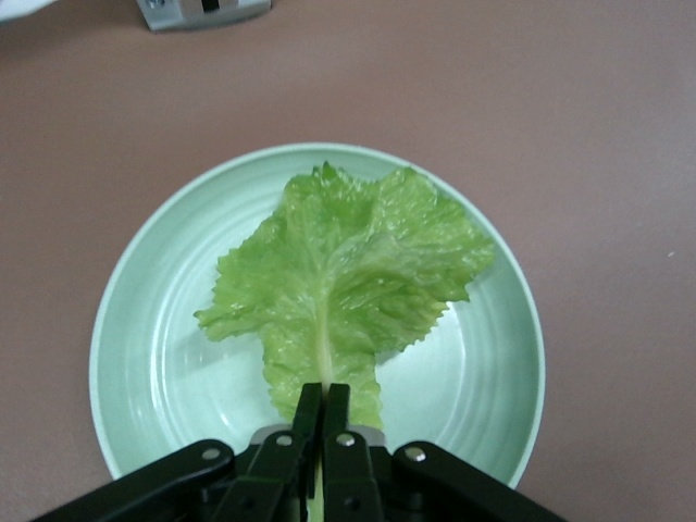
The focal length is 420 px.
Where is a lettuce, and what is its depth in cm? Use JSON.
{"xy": [349, 274], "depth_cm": 20.0}
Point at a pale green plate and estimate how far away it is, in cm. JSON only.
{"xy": [170, 388], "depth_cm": 18.6}
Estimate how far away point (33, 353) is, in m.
0.192
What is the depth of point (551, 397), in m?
0.215
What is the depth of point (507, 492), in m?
0.096
